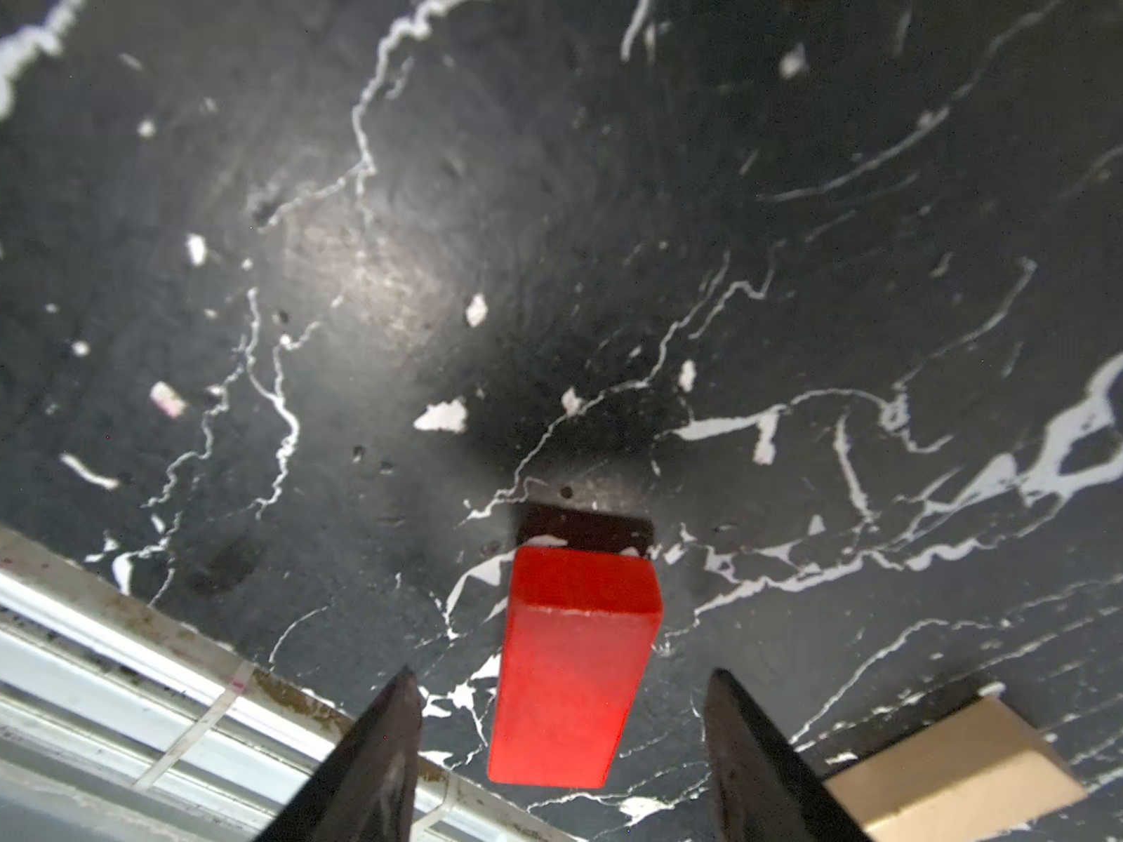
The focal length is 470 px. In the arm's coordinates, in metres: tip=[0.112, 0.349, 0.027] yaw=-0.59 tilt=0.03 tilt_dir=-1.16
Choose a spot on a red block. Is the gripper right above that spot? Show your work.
Red block: at (574, 662)
Going straight down, the gripper lands at: (568, 683)
Error right in the picture ≈ 0.002 m
Error up in the picture ≈ 0.006 m
Picture right, in the arm's axes = (cos(yaw), sin(yaw)) = (cos(-0.59), sin(-0.59)) = (0.831, -0.556)
Picture up, in the arm's axes = (-sin(yaw), cos(yaw)) = (0.556, 0.831)
Move = error right × picture right + error up × picture up = 0.002 × (0.831, -0.556) + 0.006 × (0.556, 0.831) = (0.005, 0.004) m
Goal = tip + move = (0.112, 0.349) + (0.005, 0.004) = (0.117, 0.353) m
Distance to move = √(0.005² + 0.004²) = 0.006 m
Lined up (within 0.02 m)? 0.006 < 0.02, so yes
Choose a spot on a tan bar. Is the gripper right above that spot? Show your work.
Tan bar: at (954, 758)
Going straight down, the gripper lands at: (568, 683)
Error right in the picture ≈ 0.101 m
Error up in the picture ≈ -0.038 m
Picture right, in the arm's axes = (cos(yaw), sin(yaw)) = (cos(-0.59), sin(-0.59)) = (0.831, -0.556)
Picture up, in the arm's axes = (-sin(yaw), cos(yaw)) = (0.556, 0.831)
Move = error right × picture right + error up × picture up = 0.101 × (0.831, -0.556) + (-0.038) × (0.556, 0.831) = (0.063, -0.088) m
Goal = tip + move = (0.112, 0.349) + (0.063, -0.088) = (0.175, 0.261) m
Distance to move = √(0.063² + (-0.088)²) = 0.108 m
Lined up (within 0.02 m)? 0.108 ≥ 0.02, so no
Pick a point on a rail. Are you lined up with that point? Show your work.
Rail: at (57, 640)
Going straight down, the gripper lands at: (568, 683)
Error right in the picture ≈ -0.126 m
Error up in the picture ≈ -0.010 m, after correcting for the viewing angle (in raw pixels, the point is above the landing spot)
Picture right, in the arm's axes = (cos(yaw), sin(yaw)) = (cos(-0.59), sin(-0.59)) = (0.831, -0.556)
Picture up, in the arm's axes = (-sin(yaw), cos(yaw)) = (0.556, 0.831)
Move = error right × picture right + error up × picture up = -0.126 × (0.831, -0.556) + (-0.010) × (0.556, 0.831) = (-0.110, 0.062) m
Goal = tip + move = (0.112, 0.349) + (-0.110, 0.062) = (0.002, 0.411) m
Distance to move = √((-0.110)² + 0.062²) = 0.126 m
Lined up (within 0.02 m)? 0.126 ≥ 0.02, so no
